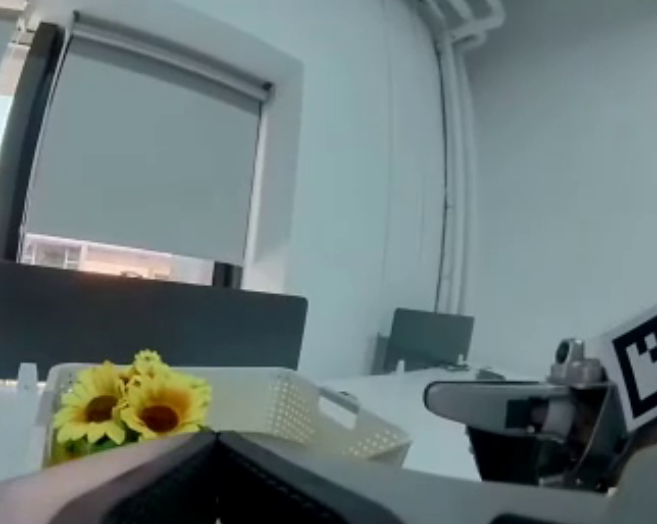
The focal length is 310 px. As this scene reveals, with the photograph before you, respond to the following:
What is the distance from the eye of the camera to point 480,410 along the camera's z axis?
0.22 metres

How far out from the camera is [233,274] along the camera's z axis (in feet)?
3.43

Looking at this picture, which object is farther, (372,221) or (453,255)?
(453,255)

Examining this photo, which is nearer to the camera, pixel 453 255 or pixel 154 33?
pixel 154 33

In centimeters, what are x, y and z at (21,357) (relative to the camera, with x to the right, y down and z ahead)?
(-53.9, 17.6, 35.3)

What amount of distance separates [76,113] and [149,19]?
358mm

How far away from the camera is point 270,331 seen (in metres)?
0.75

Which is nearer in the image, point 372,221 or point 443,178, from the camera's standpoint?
point 372,221

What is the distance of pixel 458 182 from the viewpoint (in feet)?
5.63

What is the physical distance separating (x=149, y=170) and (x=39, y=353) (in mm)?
599

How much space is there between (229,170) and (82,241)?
20.80 inches

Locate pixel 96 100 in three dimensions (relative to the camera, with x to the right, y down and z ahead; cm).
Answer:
(-60.4, -48.3, 64.7)

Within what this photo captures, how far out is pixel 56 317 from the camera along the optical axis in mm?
402

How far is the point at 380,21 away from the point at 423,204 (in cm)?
92.1

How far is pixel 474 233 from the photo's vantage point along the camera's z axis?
1.76m

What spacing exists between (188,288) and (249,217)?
0.49 metres

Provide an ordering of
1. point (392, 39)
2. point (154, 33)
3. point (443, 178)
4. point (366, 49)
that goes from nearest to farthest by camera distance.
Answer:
point (154, 33)
point (366, 49)
point (392, 39)
point (443, 178)

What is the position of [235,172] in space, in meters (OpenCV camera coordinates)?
(-0.297, -0.309, 0.993)

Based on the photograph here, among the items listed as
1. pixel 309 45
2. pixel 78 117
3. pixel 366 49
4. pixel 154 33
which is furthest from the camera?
pixel 366 49

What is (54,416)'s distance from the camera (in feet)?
0.57

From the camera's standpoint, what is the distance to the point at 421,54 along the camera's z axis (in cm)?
169.3

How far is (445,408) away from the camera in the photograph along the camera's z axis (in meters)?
0.23

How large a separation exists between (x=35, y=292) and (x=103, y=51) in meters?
0.76
